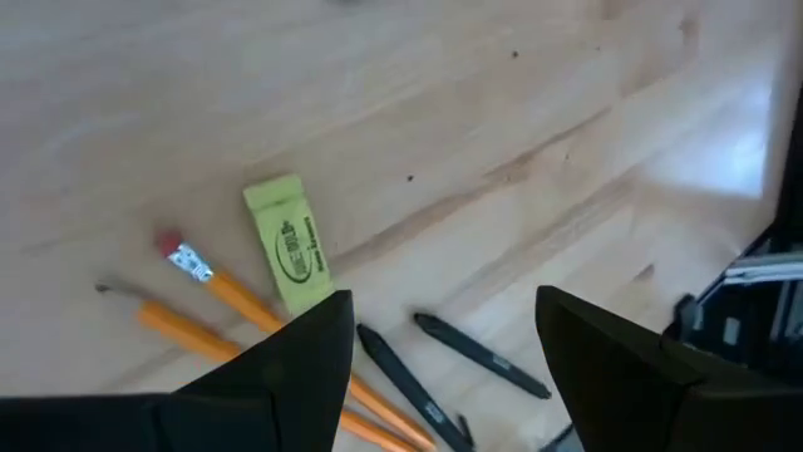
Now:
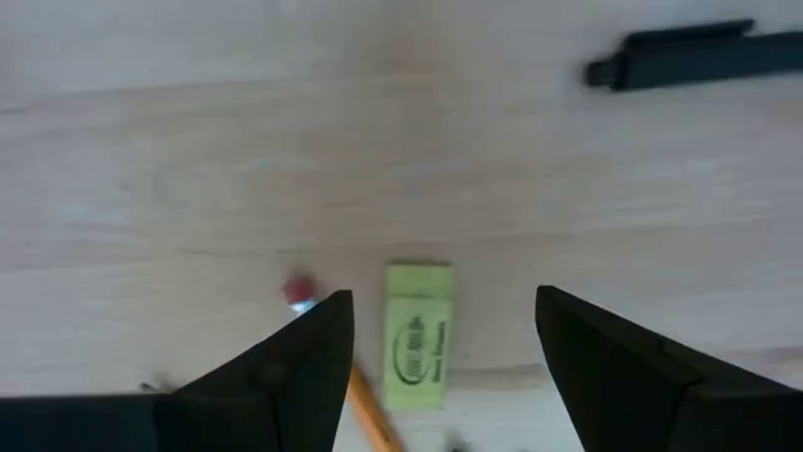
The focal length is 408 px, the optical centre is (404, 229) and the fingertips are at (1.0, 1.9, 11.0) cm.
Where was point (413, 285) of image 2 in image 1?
[271, 197]
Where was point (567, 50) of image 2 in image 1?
out of view
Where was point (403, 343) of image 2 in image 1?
[282, 247]
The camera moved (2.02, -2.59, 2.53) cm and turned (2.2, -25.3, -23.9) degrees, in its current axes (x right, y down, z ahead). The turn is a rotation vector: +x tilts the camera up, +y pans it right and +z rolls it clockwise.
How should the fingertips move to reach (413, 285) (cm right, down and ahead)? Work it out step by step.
Same point in image 1: (271, 197)
Lens distortion: small
With the camera's turn undone = (271, 197) rotated by (-2.2, 25.3, 23.9) degrees = (471, 201)
Shift in y = 201 - 285 = -84 px
Pixels from centre = 201 - 229 = -28 px
Depth = (focal length * move down - pixels from centre * move ahead) / shift = (408 * (-2.59) - (-28) * 2.53) / (-84) = (-1056.72 - (-70.84)) / (-84) = -985.88 / (-84) = 11.7 cm
Right of the camera = (x - centre x) * depth / focal length = (413 - 404) * 11.7 / 408 = 0.3 cm
Down from the camera = (y - centre y) * depth / focal length = (285 - 229) * 11.7 / 408 = 1.6 cm
Offset = (right, down, depth) - fingertips = (0.3, 1.6, 11.7) - (1.0, 1.9, 11.0) = (-0.7, -0.3, 0.7) cm
Would closing now pinch that exact spot? maybe
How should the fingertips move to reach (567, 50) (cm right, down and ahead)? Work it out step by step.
Same point in image 1: out of view, so can't triangulate
Estimated depth ~ 9.6 cm
Right of the camera = (x - centre x) * depth / focal length = (567 - 404) * 9.6 / 408 = 3.8 cm
Down from the camera = (y - centre y) * depth / focal length = (50 - 229) * 9.6 / 408 = -4.2 cm
Offset = (right, down, depth) - fingertips = (3.8, -4.2, 9.6) - (1.0, 1.9, 11.0) = (2.8, -6.1, -1.4) cm
Would closing now pinch that exact spot? no
